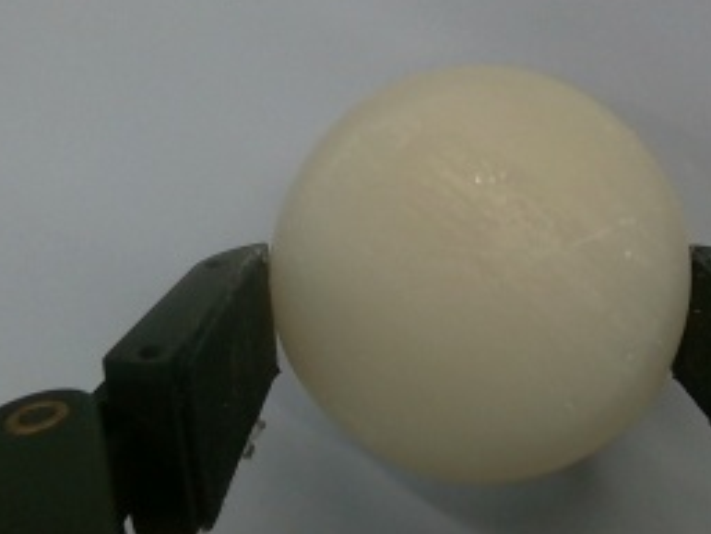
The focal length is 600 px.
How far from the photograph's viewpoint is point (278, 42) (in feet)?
0.44

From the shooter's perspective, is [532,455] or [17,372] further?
[17,372]

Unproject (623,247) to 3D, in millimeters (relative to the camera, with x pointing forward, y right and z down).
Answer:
(74, 35, -2)

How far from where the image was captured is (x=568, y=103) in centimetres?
7.8

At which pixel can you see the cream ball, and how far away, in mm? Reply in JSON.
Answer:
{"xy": [479, 275], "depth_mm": 75}

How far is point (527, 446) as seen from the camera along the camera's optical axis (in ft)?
0.25

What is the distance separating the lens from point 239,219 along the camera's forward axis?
12.9cm

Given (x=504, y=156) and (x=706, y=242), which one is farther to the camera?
(x=706, y=242)

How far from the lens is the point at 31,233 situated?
5.42 inches

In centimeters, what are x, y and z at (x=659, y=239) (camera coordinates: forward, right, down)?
(7.5, 4.0, -0.4)

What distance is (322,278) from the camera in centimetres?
8.2

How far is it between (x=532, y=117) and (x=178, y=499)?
0.06 metres

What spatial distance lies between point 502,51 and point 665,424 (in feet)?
0.27

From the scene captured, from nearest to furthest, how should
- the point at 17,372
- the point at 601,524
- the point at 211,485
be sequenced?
the point at 211,485, the point at 601,524, the point at 17,372

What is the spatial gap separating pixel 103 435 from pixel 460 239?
0.05m

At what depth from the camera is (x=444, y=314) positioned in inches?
3.00

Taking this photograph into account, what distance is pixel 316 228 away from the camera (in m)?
0.08

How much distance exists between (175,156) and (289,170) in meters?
0.03
